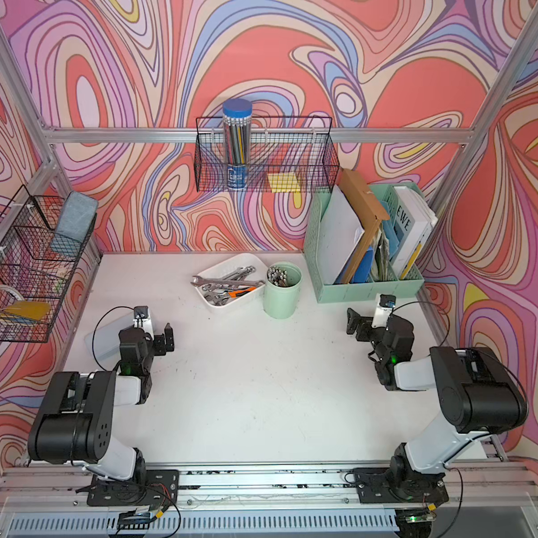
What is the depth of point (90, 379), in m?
0.527
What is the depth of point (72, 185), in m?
1.030
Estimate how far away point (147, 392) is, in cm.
73.0
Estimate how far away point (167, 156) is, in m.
0.985
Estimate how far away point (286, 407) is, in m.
0.876
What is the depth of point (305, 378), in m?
0.920
